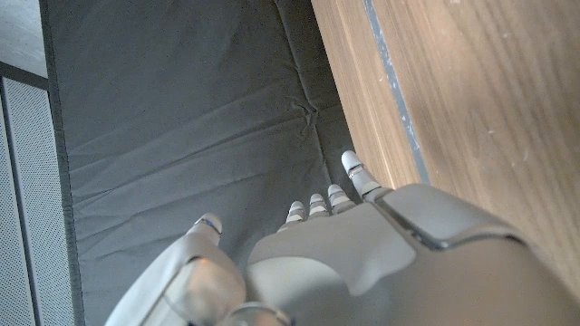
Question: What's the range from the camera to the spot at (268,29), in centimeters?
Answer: The depth is 55.1 cm.

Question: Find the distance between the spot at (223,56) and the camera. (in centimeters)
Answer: 56.2 cm, roughly.

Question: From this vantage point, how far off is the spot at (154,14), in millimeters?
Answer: Looks like 620 mm.

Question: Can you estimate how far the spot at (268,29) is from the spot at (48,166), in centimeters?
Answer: Around 76.6 cm.

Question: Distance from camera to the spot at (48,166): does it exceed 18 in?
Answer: yes

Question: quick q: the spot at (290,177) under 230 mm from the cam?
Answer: no

